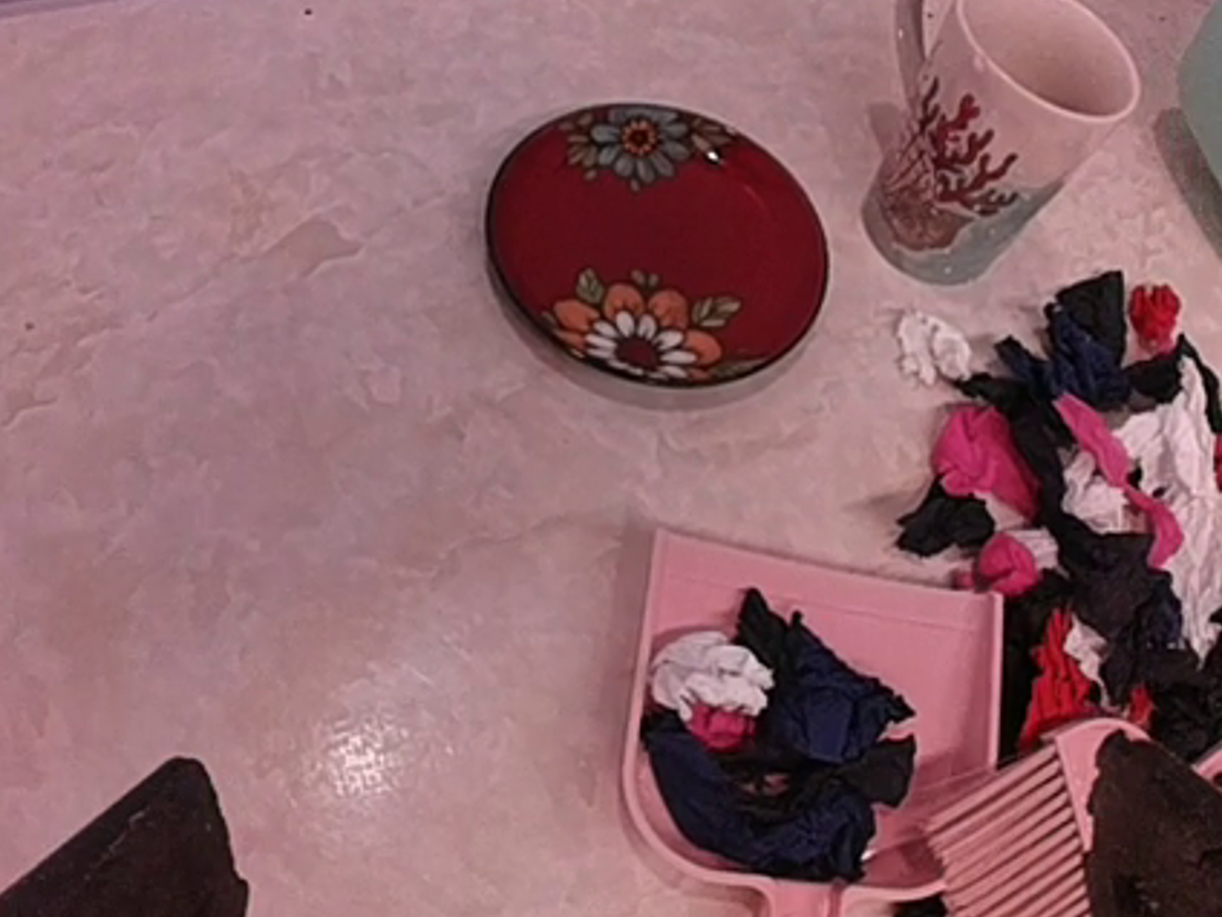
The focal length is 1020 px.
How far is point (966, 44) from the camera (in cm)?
40.1
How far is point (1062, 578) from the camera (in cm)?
39.6
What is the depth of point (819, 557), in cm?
41.0
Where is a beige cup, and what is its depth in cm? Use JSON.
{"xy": [1033, 113], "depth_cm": 39.3}
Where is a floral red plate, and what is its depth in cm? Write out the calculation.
Position in the image: (649, 235)
Edge pixels: (491, 245), (825, 245)
Apparent span = 825 - 491 = 334 px
Real span: about 15.7 cm
Distance = focal length * real span / apparent span = 1020 * 15.7 / 334 = 47.9 cm
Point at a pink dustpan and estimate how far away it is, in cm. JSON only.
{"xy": [929, 644], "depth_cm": 37.5}
